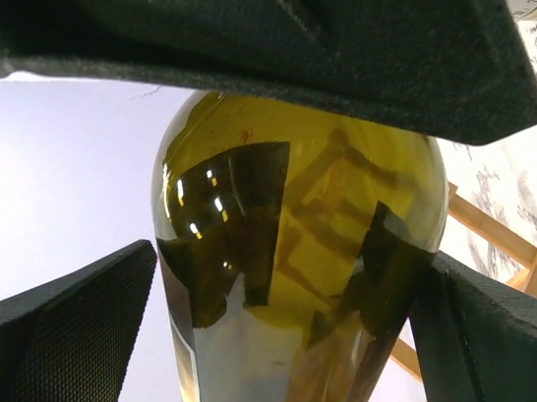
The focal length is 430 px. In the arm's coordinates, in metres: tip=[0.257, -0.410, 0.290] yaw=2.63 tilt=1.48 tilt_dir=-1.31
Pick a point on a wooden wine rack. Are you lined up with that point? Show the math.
Wooden wine rack: at (534, 279)
Spot straight below the gripper: right of the image
Gap right in the image ≈ -0.163 m
Gap up in the image ≈ -0.064 m
Image right, in the arm's axes = (cos(yaw), sin(yaw)) = (cos(2.63), sin(2.63)) = (-0.872, 0.490)
Image up, in the arm's axes = (-sin(yaw), cos(yaw)) = (-0.490, -0.872)
Move = gap right × image right + gap up × image up = -0.163 × (-0.872, 0.490) + (-0.064) × (-0.490, -0.872) = (0.173, -0.024) m
Goal = tip + move = (0.257, -0.410) + (0.173, -0.024) = (0.430, -0.434) m
Length of the move = √(0.173² + (-0.024)²) = 0.175 m
Lined up (within 0.02 m)? 0.175 ≥ 0.02, so no
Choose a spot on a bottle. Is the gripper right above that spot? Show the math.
Bottle: at (300, 190)
Spot straight below the gripper: right of the image
Gap right in the image ≈ 0.065 m, ignoring height (the point only appears left of the landing spot because of the viewpoint)
Gap up in the image ≈ 0.025 m
Image right, in the arm's axes = (cos(yaw), sin(yaw)) = (cos(2.63), sin(2.63)) = (-0.872, 0.490)
Image up, in the arm's axes = (-sin(yaw), cos(yaw)) = (-0.490, -0.872)
Move = gap right × image right + gap up × image up = 0.065 × (-0.872, 0.490) + 0.025 × (-0.490, -0.872) = (-0.069, 0.010) m
Goal = tip + move = (0.257, -0.410) + (-0.069, 0.010) = (0.188, -0.400) m
Length of the move = √((-0.069)² + 0.010²) = 0.070 m
Lined up (within 0.02 m)? 0.070 ≥ 0.02, so no
